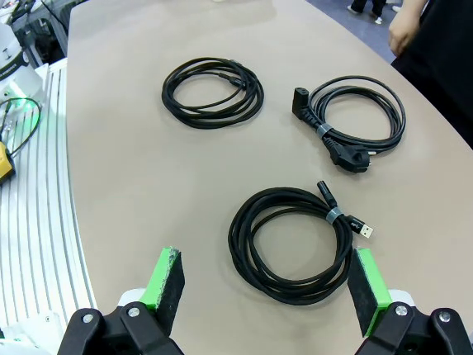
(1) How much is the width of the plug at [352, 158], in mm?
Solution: I'd put it at 31 millimetres.
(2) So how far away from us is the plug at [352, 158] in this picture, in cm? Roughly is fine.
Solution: Looks like 36 centimetres.
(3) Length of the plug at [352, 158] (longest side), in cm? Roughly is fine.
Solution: It comes to about 5 centimetres.
